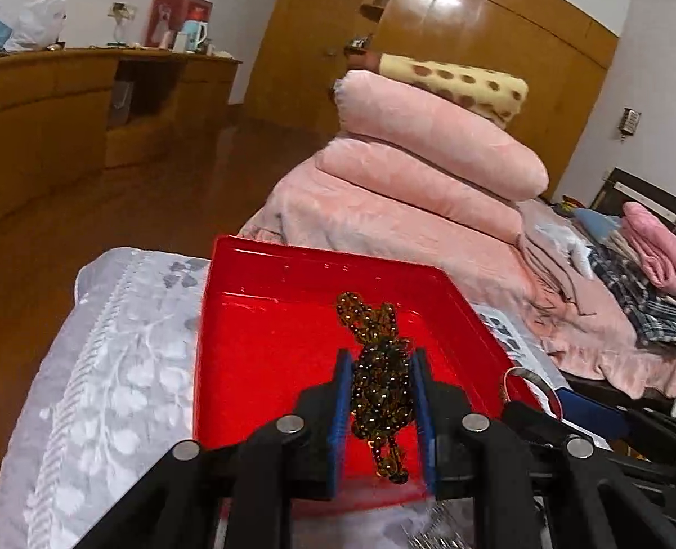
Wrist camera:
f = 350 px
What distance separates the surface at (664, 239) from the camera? around 74.5 cm
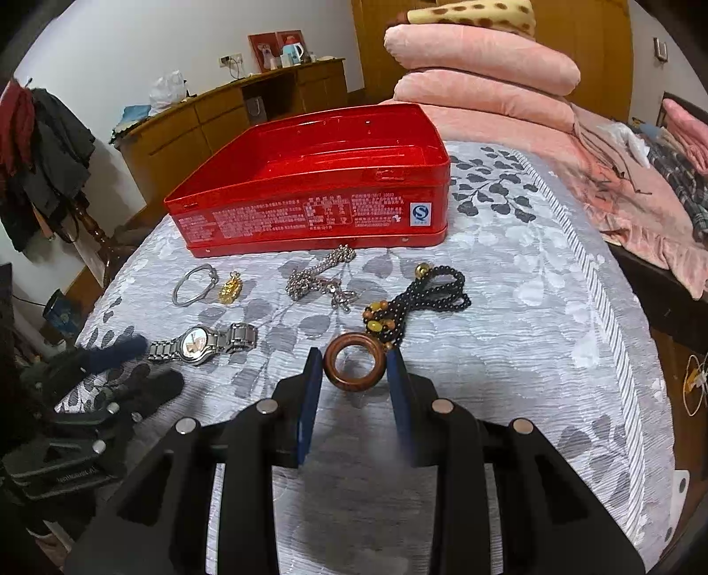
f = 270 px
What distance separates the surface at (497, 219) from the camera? around 21.6 cm
